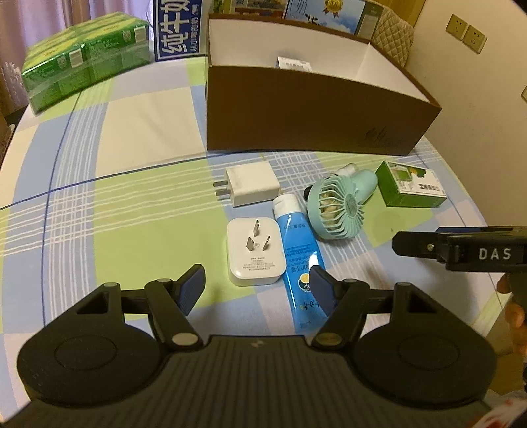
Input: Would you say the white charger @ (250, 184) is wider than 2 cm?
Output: yes
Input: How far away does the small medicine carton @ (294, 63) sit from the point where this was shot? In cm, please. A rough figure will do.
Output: 39 cm
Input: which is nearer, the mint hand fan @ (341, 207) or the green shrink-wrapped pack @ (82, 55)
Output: the mint hand fan
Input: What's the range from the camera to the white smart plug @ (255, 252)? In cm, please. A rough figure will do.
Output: 21 cm
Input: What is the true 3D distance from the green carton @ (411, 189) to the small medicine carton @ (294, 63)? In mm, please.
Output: 301 mm
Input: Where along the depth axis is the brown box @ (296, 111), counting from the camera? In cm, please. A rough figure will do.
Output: 26 cm
